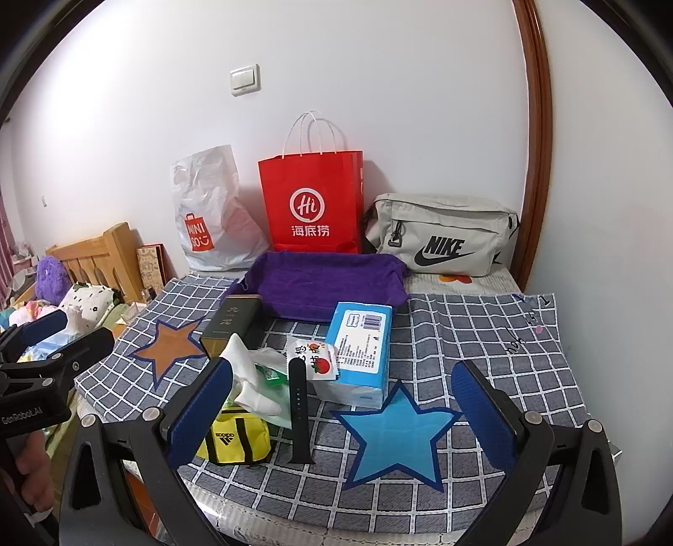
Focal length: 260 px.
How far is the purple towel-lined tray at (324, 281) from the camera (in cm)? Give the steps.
True span ~ 36.1 cm
Edge pixels: (231, 285), (405, 290)
Span in pixels = sqrt((405 - 231)**2 + (290 - 285)**2) = 174 px
Distance from the camera = focal length * true span / span in pixels = 260 * 36.1 / 174 = 53.9 cm
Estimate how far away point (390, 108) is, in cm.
53.4
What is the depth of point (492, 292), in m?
0.52
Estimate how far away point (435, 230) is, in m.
0.55
